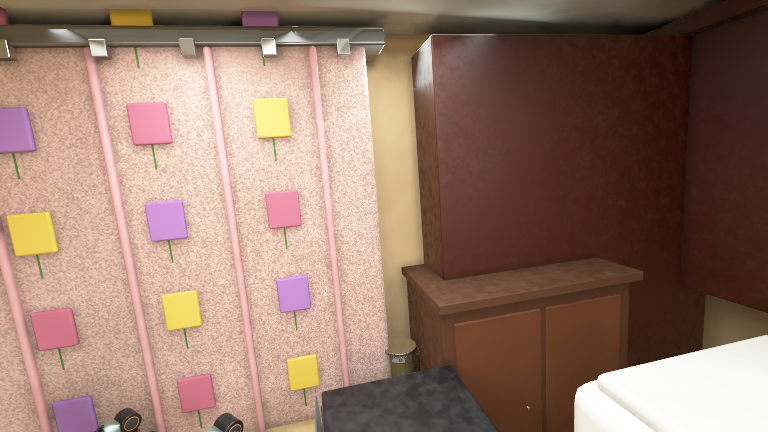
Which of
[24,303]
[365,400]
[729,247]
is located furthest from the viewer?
[729,247]

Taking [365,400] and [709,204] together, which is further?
[709,204]

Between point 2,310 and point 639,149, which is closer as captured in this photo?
point 2,310

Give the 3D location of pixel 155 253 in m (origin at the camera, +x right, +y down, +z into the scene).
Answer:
(-0.877, 0.144, 1.298)

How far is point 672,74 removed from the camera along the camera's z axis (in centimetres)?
160.5

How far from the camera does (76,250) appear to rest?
1240 millimetres

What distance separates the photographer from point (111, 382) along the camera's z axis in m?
1.322

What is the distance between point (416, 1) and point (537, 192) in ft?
3.087

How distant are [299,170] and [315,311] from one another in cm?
60.6

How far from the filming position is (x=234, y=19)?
1.306 m

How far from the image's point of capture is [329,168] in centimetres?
139.8

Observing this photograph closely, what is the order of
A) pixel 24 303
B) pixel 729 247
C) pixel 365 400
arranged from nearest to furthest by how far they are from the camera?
pixel 365 400 < pixel 24 303 < pixel 729 247

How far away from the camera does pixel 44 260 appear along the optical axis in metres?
1.223

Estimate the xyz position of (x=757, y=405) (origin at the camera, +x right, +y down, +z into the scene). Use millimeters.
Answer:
(687, 348, 622)

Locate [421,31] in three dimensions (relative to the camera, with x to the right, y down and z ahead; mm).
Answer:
(174, -857, 1571)

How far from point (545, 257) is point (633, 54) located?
1.009 m

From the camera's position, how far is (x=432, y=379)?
1.227 meters

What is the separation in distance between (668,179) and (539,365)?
3.750ft

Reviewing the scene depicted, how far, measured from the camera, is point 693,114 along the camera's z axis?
5.363 feet

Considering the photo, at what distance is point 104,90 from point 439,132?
1238mm

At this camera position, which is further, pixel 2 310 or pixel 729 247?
pixel 729 247

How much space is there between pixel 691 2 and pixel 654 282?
1.306 meters

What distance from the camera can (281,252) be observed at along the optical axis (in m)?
1.399
